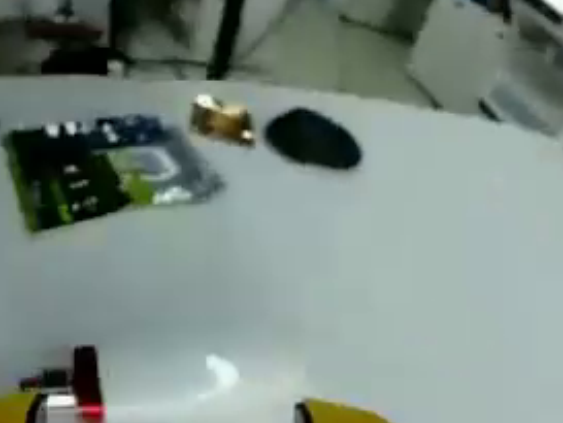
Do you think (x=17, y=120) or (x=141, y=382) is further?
(x=17, y=120)

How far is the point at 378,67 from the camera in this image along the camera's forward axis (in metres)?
2.83

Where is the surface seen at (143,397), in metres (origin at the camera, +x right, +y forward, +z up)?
(-0.062, 0.190, -0.091)

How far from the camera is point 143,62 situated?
1.77 meters

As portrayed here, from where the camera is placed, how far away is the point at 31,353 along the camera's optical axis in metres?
0.21

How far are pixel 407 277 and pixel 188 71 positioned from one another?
1748mm

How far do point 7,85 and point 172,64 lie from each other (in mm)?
1623

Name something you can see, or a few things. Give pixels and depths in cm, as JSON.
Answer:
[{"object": "red-lidded jar", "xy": [81, 386], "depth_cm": 17.7}, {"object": "green circuit board", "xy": [110, 164], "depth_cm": 32.6}, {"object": "black mouse", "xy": [312, 139], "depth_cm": 42.5}]

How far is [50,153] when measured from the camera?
0.31 metres

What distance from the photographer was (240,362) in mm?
257

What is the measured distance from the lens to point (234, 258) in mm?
311

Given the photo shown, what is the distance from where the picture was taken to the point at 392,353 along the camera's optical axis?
1.006 ft

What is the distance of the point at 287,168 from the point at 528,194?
1.443ft

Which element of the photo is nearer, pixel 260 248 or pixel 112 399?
pixel 112 399

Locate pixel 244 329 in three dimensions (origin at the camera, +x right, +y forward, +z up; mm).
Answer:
(-22, 275, -76)

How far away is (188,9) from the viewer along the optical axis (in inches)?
73.23

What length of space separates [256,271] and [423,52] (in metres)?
2.72

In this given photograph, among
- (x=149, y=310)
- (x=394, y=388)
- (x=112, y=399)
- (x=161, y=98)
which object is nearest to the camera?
(x=112, y=399)
